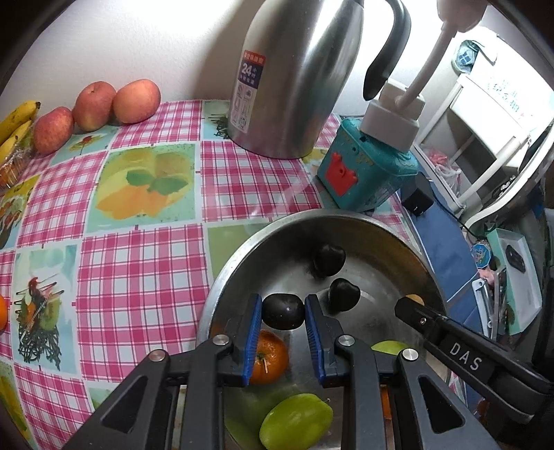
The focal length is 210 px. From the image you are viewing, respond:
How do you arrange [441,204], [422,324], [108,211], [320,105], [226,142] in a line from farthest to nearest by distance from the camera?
1. [441,204]
2. [226,142]
3. [320,105]
4. [108,211]
5. [422,324]

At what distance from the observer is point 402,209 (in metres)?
0.274

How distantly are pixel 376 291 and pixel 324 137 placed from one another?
0.803 ft

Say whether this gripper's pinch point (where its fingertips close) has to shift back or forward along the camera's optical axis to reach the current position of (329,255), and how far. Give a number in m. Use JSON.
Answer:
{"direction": "forward", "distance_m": 0.040}

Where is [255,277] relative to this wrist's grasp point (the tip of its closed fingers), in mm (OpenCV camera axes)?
(-18, -10, 20)

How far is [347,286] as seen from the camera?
0.159m

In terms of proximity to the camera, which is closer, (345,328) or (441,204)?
(345,328)

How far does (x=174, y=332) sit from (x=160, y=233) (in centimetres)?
8.2

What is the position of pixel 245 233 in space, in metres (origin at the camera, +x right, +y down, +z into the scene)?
(-0.031, -0.008, 0.182)

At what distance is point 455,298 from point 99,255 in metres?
0.426

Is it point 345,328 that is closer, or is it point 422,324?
point 422,324

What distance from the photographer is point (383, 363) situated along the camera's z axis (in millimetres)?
62

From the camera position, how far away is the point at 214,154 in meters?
0.219

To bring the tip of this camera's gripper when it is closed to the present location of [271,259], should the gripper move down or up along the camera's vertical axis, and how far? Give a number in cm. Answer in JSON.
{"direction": "up", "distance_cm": 2.3}

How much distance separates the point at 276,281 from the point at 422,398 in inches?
5.35

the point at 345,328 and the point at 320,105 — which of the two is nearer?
the point at 345,328

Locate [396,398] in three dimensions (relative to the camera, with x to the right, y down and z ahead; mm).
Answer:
(40, 53, 50)

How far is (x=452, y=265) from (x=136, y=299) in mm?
402

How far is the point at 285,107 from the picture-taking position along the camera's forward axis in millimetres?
189

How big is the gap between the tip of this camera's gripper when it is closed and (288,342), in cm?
4.5

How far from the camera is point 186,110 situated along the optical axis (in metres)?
0.253

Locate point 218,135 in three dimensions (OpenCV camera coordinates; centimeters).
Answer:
(-8.0, -14.0, 24.1)

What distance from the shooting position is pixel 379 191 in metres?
0.190

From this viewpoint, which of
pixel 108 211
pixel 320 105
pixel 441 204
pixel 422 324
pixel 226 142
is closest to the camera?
pixel 422 324

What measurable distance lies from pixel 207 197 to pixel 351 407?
19.2 cm

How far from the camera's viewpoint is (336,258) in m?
0.171

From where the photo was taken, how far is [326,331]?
0.265 ft
